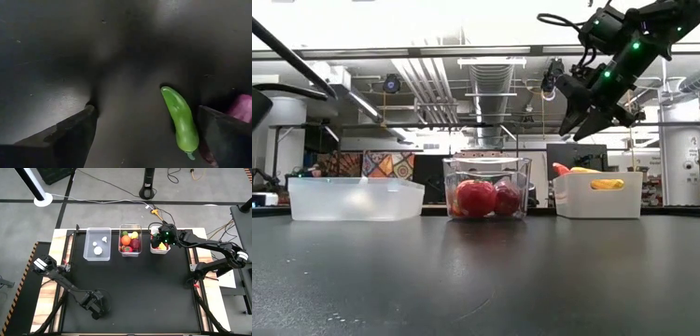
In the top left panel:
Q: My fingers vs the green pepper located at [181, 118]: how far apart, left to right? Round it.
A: right 2 cm
